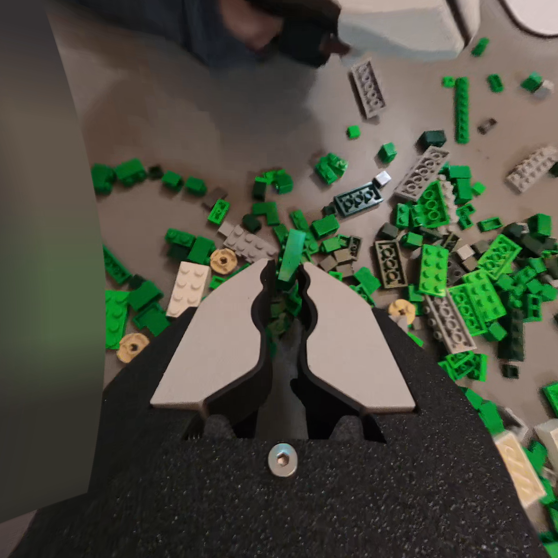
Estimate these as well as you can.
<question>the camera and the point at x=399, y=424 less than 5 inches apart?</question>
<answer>yes</answer>
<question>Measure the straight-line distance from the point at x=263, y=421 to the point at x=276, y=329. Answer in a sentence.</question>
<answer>Taking depth into account, the point at x=263, y=421 and the point at x=276, y=329 are 2.0 inches apart.</answer>
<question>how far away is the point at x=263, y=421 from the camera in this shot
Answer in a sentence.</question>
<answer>The distance from the camera to the point at x=263, y=421 is 5.5 inches.</answer>
